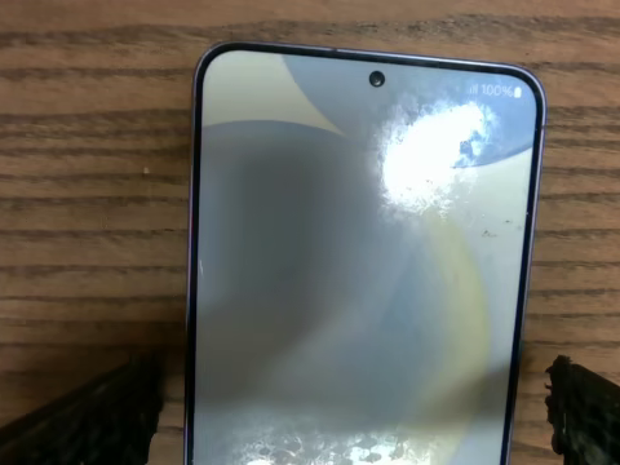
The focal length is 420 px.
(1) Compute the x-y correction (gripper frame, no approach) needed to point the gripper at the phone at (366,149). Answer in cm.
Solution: Shift 0.3cm to the right and 4.7cm up.
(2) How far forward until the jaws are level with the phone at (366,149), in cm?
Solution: 2.3cm more.
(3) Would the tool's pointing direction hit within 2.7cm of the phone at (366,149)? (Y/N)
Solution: N.
